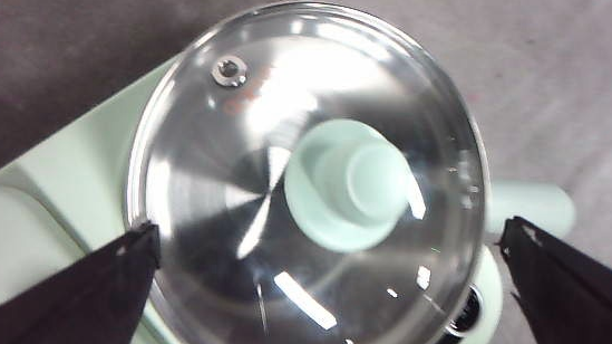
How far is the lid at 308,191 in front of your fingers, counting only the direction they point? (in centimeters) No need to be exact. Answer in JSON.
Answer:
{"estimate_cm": 6}
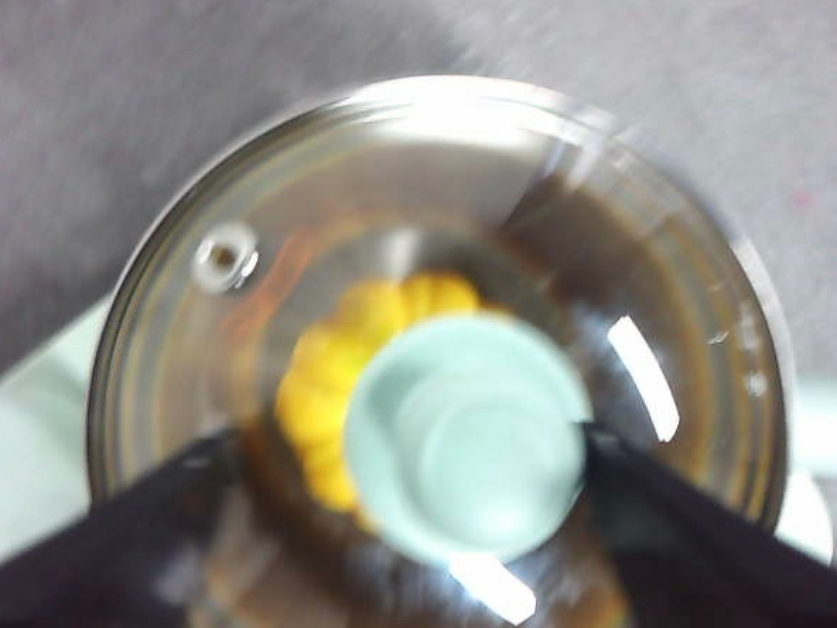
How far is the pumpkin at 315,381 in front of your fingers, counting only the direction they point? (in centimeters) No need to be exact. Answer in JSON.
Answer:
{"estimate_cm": 5}
